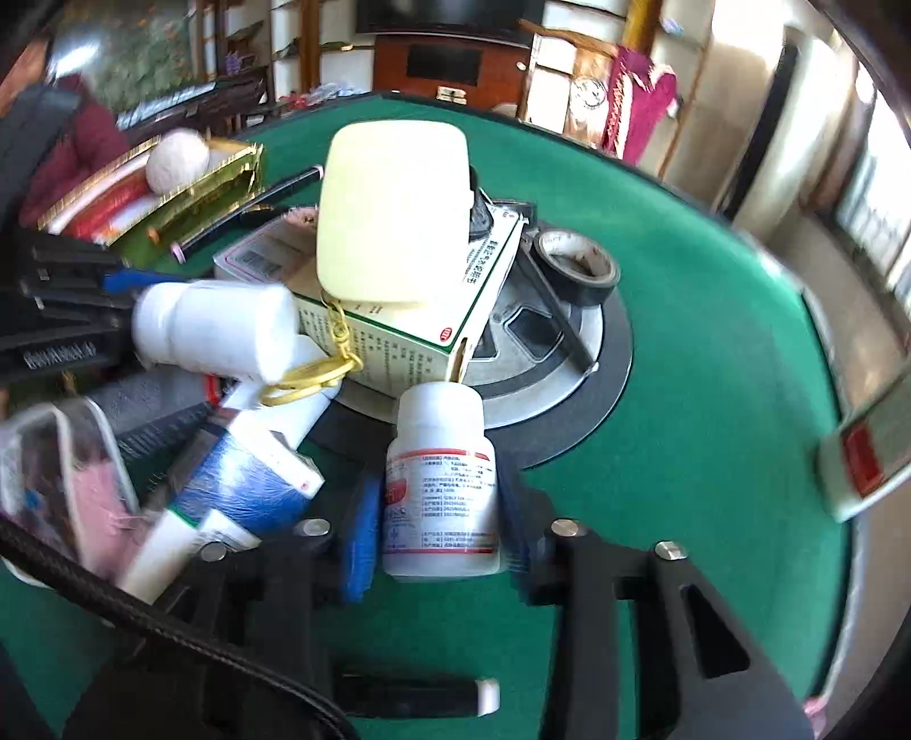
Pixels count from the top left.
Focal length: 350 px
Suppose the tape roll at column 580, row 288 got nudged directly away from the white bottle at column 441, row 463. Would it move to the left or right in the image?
right
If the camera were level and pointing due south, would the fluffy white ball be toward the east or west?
east
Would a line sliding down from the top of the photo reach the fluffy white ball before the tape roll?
yes
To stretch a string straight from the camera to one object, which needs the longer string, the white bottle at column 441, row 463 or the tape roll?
the tape roll
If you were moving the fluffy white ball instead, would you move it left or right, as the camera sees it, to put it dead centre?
right
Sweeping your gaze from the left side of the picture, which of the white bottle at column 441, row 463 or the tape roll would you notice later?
the tape roll
